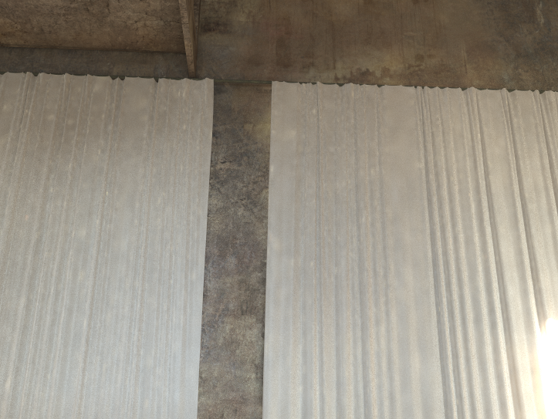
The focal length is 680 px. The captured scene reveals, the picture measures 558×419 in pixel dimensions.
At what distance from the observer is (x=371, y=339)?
31.6 feet

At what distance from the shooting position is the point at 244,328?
9.85 m

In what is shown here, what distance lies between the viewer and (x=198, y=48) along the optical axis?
40.4 feet

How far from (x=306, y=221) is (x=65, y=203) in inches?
146

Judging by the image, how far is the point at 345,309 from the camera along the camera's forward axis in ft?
32.2

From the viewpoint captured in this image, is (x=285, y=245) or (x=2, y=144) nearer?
(x=285, y=245)

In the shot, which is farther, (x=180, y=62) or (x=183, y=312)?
(x=180, y=62)

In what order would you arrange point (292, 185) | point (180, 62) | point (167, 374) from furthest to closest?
point (180, 62), point (292, 185), point (167, 374)

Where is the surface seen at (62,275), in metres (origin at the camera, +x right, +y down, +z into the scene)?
(-3.17, 0.98, 10.02)

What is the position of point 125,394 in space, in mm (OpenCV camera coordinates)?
(-2100, 2530, 9162)

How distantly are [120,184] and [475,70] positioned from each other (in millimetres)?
6530

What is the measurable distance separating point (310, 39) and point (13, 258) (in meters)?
6.32

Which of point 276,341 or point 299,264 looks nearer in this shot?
point 276,341

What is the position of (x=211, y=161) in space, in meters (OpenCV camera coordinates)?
(-1.10, -0.77, 11.20)

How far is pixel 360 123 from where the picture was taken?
11426 millimetres

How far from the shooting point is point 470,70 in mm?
12301

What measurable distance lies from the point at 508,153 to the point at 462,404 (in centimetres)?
436

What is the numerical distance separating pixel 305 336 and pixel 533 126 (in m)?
5.45

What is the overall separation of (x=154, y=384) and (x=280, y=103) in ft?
16.8

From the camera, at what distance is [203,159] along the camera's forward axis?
1105cm

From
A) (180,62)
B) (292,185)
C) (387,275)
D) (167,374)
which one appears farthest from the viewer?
(180,62)

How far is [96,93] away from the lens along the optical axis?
455 inches

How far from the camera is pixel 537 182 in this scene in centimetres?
1104
